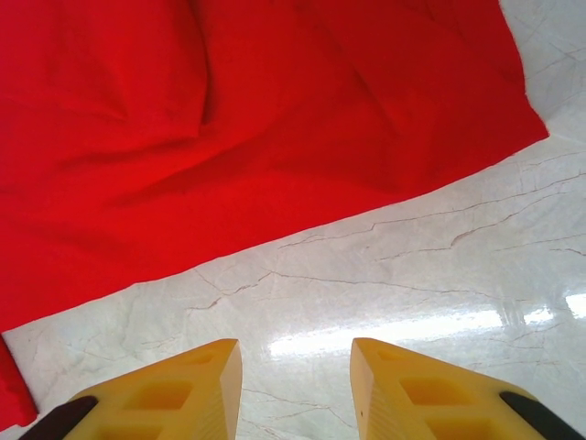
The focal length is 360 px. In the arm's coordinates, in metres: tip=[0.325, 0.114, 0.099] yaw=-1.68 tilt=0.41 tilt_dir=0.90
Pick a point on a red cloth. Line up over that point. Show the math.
Red cloth: at (178, 135)
Where the gripper would land: (356, 252)
Error right in the picture ~ -0.092 m
Error up in the picture ~ 0.055 m
Picture right, in the arm's axes = (cos(yaw), sin(yaw)) = (cos(-1.68), sin(-1.68)) = (-0.109, -0.994)
Picture up, in the arm's axes = (-sin(yaw), cos(yaw)) = (0.994, -0.109)
Move = error right * picture right + error up * picture up = -0.092 * (-0.109, -0.994) + 0.055 * (0.994, -0.109) = (0.065, 0.085) m
Target = tip + move = (0.325, 0.114) + (0.065, 0.085) = (0.390, 0.199) m
Length of the move = sqrt(0.065**2 + 0.085**2) = 0.107 m
Lined up to begin with (within 0.02 m)? 0.107 >= 0.02, so no
